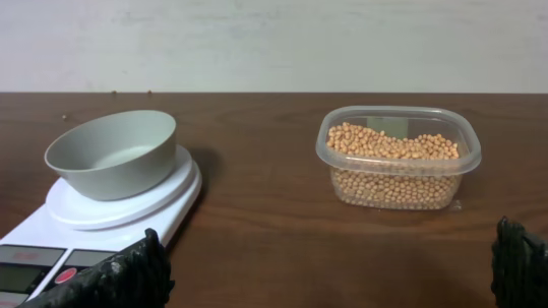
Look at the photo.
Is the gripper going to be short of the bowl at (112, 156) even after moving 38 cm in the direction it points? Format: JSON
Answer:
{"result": false}
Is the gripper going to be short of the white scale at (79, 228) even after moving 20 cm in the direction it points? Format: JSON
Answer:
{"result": false}
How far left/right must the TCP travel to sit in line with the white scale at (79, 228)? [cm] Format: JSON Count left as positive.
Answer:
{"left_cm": 22.7}
